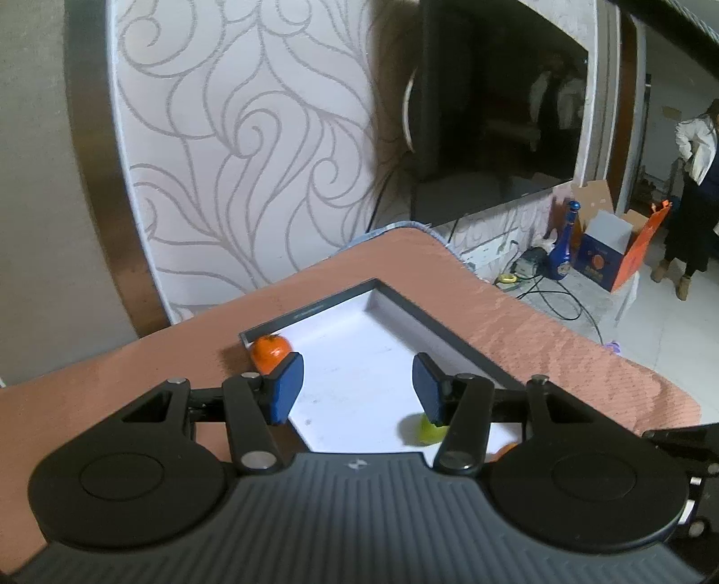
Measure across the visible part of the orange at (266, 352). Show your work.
Physical size ~ 4.1 cm
Opposite edges: (254, 365), (283, 336)
Size in the image = sqrt((283 - 254)**2 + (365 - 336)**2) = 41 px
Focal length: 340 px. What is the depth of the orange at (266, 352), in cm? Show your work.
Distance = focal length * physical size / size in the image = 340 * 4.1 / 41 = 34.0 cm
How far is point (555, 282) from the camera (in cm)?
111.6
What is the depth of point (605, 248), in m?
1.041
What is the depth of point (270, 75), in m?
0.413
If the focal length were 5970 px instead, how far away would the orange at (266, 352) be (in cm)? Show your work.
Distance = focal length * physical size / size in the image = 5970 * 4.1 / 41 = 597.0 cm
